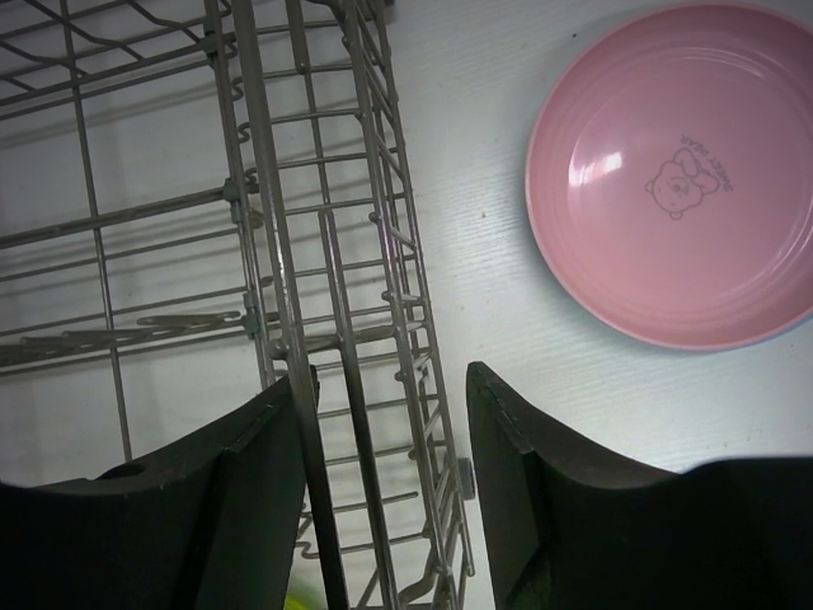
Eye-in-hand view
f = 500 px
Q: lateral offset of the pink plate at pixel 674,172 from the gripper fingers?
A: Relative to the jaws, the side-to-side position of the pink plate at pixel 674,172 is 176 mm right.
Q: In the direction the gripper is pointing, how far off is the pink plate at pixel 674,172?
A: Along the gripper's pointing direction, the pink plate at pixel 674,172 lies ahead of the fingertips by 190 mm.
